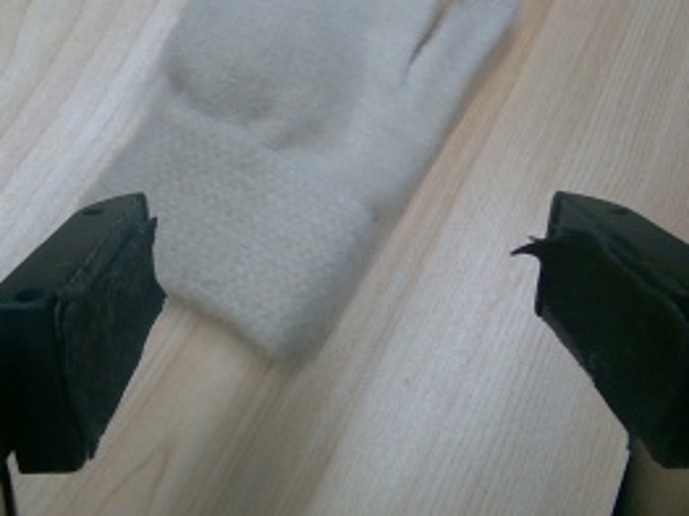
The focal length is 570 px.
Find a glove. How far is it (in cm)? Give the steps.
Position in the image: (313, 79)
Opposite edges: (173, 31), (423, 173)
Apparent size = sqrt((423 - 173)^2 + (173 - 31)^2) = 288 px
Actual size ≈ 9.0 cm
Distance from the camera = focal length * actual size / apparent size = 570 * 9.0 / 288 = 17.8 cm
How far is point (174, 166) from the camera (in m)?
0.158
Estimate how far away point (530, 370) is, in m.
0.175
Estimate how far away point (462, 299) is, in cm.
17.9
